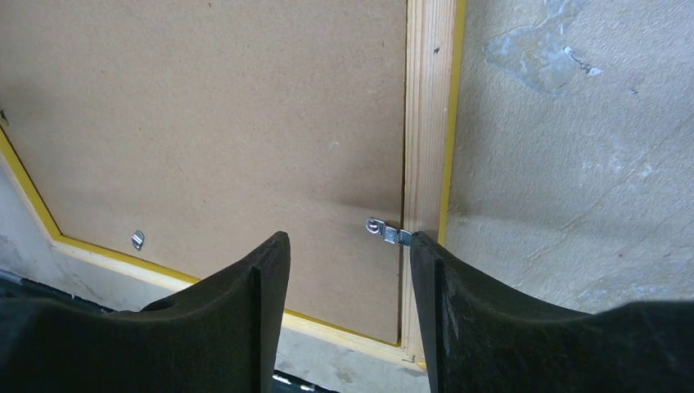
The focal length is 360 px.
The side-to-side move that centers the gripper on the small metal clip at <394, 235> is 0.8 inches right.
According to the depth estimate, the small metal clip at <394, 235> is 6.3 inches from the camera.
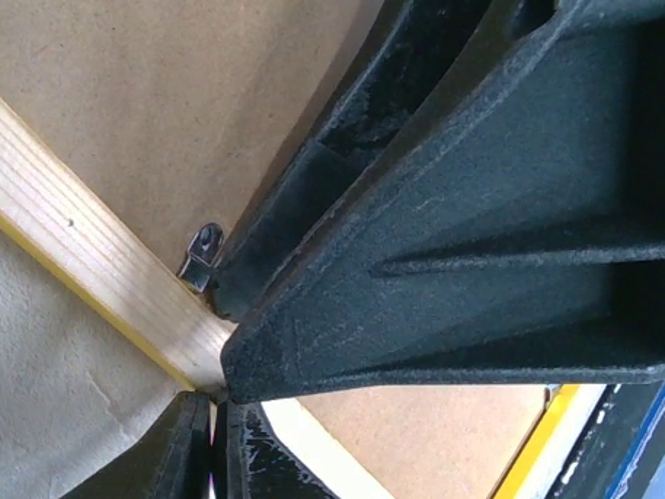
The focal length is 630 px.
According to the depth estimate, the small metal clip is 5.7 inches from the camera.
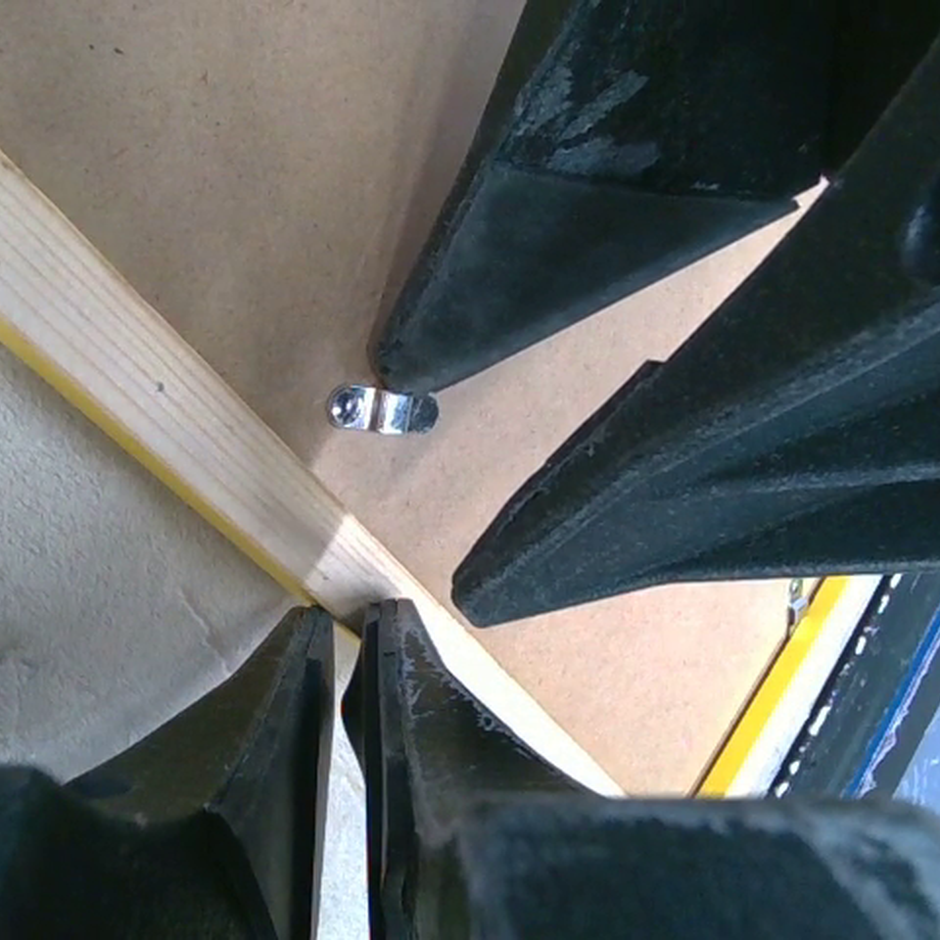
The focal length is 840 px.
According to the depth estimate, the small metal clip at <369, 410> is 5.8 inches from the camera.
